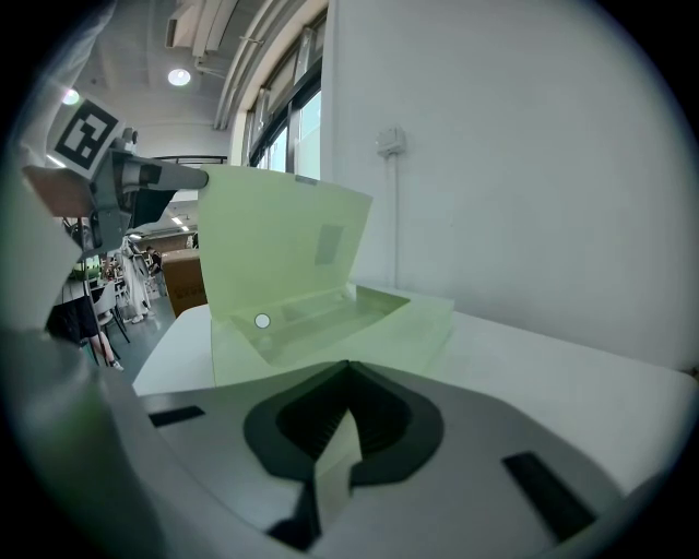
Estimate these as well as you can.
Relative to the camera, the upright cover at (284,246) sits at a depth of 26 cm.
Of the spot at pixel (345,147) and the spot at pixel (462,158), the more distant from the viewpoint is the spot at pixel (345,147).
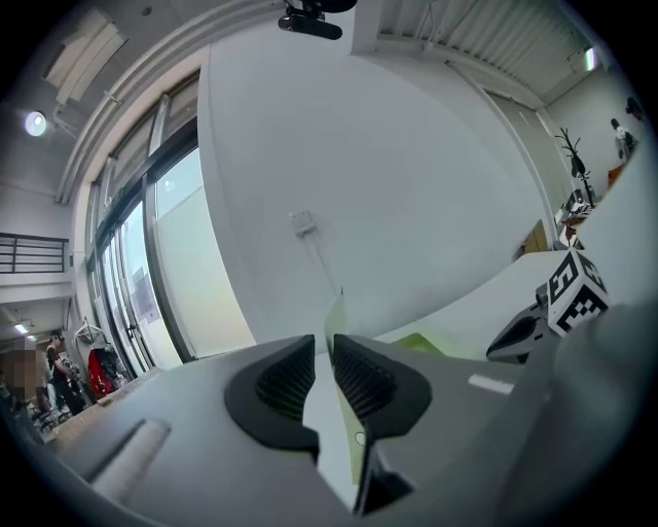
Relative to the camera, the wall at (411,154) sits at a depth of 59 cm.
Of the spot at pixel (326,155) and the folder at (428,345), the more distant from the viewpoint is the spot at pixel (326,155).
